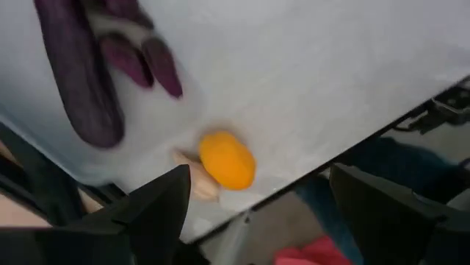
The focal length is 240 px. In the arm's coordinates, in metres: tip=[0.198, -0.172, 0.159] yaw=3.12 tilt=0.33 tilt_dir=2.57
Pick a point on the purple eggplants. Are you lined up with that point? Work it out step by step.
Purple eggplants: pixel (74, 82)
Spot straight below the gripper: (202, 76)
Error right in the picture ≈ -0.108 m
Error up in the picture ≈ 0.014 m (as if seen from straight overhead; perspective puts the point's pixel below the landing spot)
Picture right, in the arm's axes = (cos(yaw), sin(yaw)) = (cos(3.12), sin(3.12)) = (-1.000, 0.022)
Picture up, in the arm's axes = (-sin(yaw), cos(yaw)) = (-0.022, -1.000)
Move = error right * picture right + error up * picture up = -0.108 * (-1.000, 0.022) + 0.014 * (-0.022, -1.000) = (0.108, -0.016) m
New position = tip + move = (0.198, -0.172) + (0.108, -0.016) = (0.306, -0.188) m
Distance to move = sqrt(0.108^2 + (-0.016)^2) = 0.109 m
Lined up (within 0.02 m)? 0.109 >= 0.02, so no
